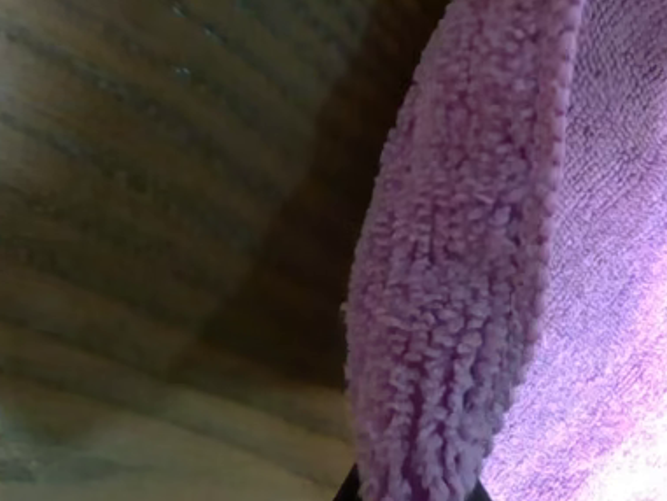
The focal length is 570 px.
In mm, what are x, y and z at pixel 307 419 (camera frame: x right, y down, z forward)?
(-4, 31, 105)

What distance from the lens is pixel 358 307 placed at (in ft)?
0.23

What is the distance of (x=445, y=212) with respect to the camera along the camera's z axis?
69 millimetres

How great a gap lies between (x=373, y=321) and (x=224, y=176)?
1.09 inches

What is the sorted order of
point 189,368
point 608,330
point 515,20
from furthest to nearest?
point 608,330 → point 189,368 → point 515,20

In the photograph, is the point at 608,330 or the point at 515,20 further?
the point at 608,330

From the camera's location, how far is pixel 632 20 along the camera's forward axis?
85mm

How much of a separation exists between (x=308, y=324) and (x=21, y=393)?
4.1 cm

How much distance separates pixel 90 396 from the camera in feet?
0.28

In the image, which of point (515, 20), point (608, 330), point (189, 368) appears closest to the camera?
point (515, 20)

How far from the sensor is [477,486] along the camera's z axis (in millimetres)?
69

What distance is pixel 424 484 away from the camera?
0.221 feet

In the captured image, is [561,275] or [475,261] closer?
[475,261]

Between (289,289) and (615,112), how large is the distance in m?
0.06

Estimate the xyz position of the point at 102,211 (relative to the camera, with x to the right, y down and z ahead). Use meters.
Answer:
(-0.028, -0.005, 0.074)

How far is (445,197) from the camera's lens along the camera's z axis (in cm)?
6.9

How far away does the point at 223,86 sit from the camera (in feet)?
0.24

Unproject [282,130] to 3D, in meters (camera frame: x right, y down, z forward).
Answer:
(-0.006, -0.016, 0.078)

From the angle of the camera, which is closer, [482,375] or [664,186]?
[482,375]

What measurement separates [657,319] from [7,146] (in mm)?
129

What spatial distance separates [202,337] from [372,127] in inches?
1.58

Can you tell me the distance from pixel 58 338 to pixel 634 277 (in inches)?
4.18

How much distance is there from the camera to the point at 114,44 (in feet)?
0.22
